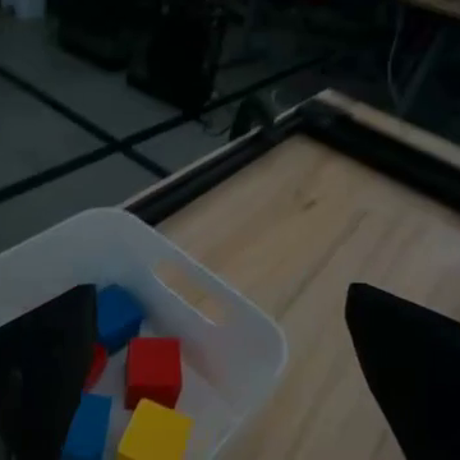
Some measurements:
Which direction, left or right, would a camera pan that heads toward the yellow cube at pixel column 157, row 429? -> Left
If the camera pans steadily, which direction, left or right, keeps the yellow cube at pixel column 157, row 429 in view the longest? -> Left
